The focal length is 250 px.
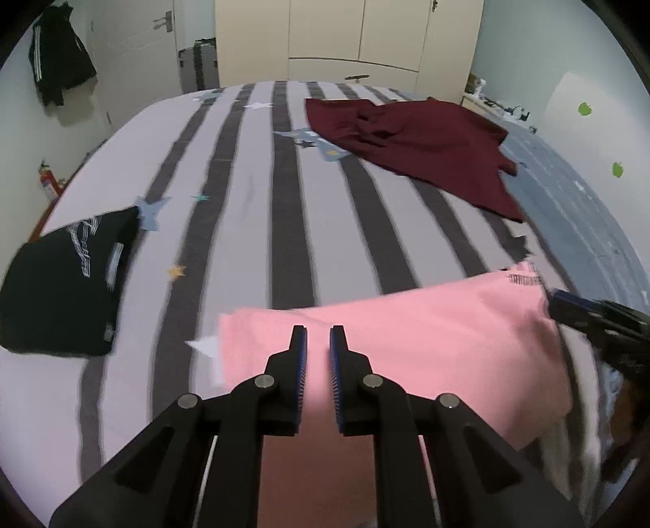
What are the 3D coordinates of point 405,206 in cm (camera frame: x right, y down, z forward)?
(11.2, -7.6, 30.1)

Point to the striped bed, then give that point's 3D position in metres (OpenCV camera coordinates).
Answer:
[252, 227], at (-0.071, -0.041, 0.261)

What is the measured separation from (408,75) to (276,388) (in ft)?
5.56

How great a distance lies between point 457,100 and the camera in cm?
124.1

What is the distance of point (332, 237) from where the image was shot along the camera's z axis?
0.26 m

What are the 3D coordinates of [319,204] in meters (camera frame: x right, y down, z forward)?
(0.000, -0.073, 0.291)

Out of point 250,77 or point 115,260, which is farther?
point 250,77

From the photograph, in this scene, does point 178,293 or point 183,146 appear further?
point 183,146

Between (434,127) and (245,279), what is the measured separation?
431 mm

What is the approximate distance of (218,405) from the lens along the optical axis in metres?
0.07

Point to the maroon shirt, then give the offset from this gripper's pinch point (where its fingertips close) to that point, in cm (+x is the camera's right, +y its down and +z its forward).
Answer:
(427,142), offset (19.8, -25.9, 25.4)

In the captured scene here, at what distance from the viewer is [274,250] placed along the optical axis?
24.3 cm

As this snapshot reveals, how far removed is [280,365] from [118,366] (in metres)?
0.18

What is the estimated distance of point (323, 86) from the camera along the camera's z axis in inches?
25.00

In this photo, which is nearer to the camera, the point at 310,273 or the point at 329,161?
the point at 310,273

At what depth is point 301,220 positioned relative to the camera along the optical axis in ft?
0.89

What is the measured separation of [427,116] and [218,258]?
18.13 inches

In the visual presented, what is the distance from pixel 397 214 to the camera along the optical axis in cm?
29.0

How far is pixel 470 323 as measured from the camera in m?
0.17
